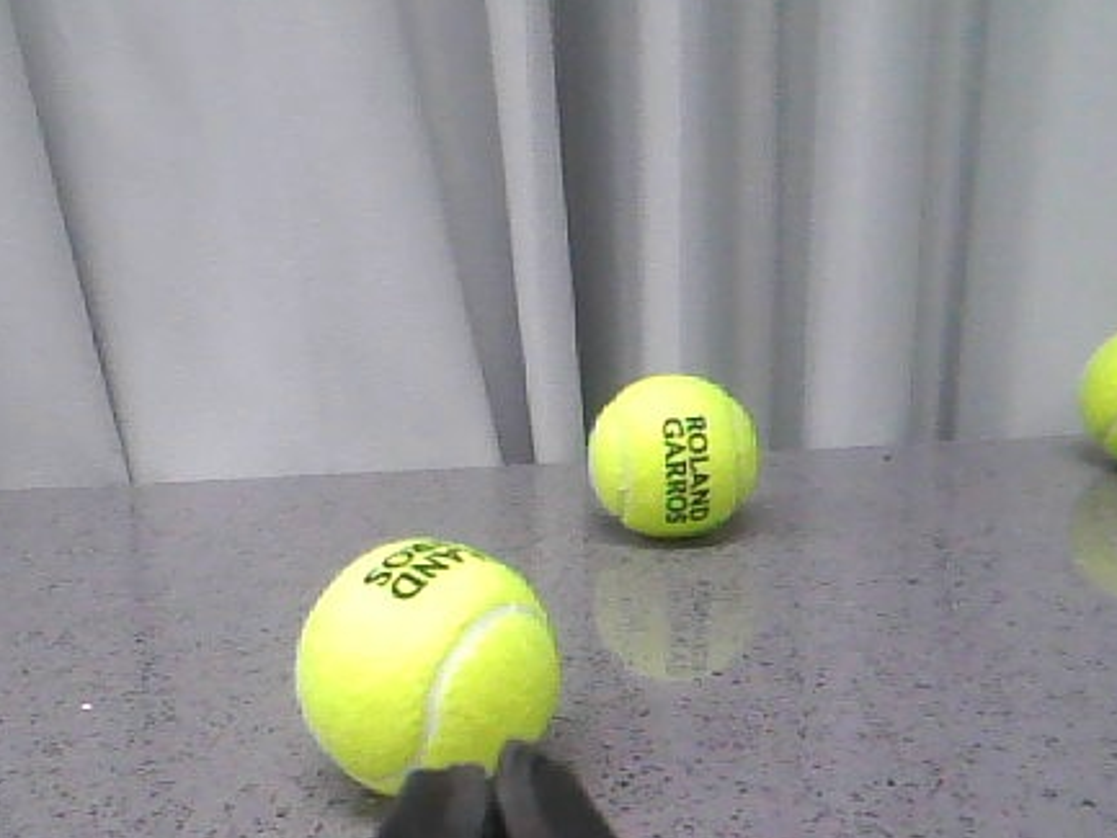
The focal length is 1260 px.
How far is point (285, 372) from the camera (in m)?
0.648
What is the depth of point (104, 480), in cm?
67.4
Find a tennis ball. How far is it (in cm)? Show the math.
Position in the image: (424, 651)
Edges: (298, 690), (551, 627)
Apparent size = sqrt((551 - 298)^2 + (690 - 627)^2) = 261 px
Actual size ≈ 6.6 cm
Depth = focal length * actual size / apparent size = 1260 * 6.6 / 261 = 31.9 cm
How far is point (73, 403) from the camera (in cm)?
65.4
